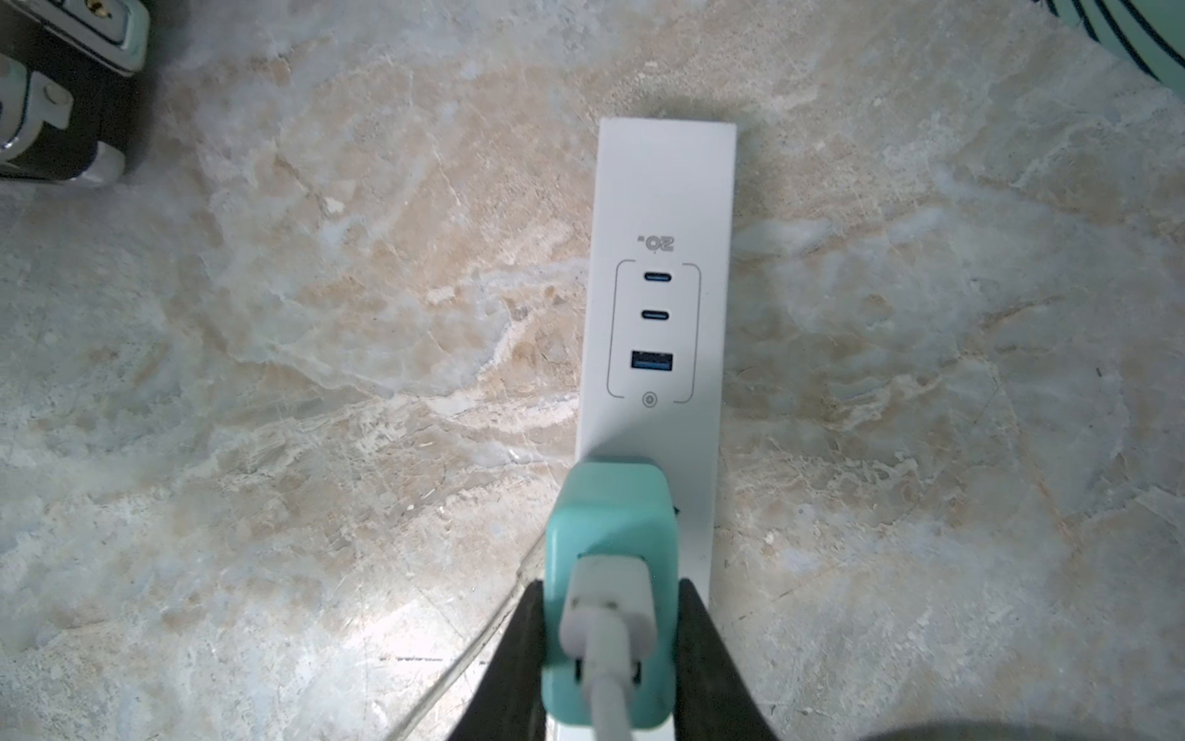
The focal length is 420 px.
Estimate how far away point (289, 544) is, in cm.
15.8
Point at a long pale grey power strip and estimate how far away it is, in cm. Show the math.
Pixel: (652, 372)
Endpoints: (583, 354), (722, 363)
Size in pixels = √((722 - 583)² + (363 - 354)²) = 139 px
Actual size ≈ 4.2 cm
Distance from the camera = focal length · actual size / size in pixels = 420 · 4.2 / 139 = 12.7 cm
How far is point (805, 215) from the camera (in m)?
0.158
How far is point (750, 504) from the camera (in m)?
0.154
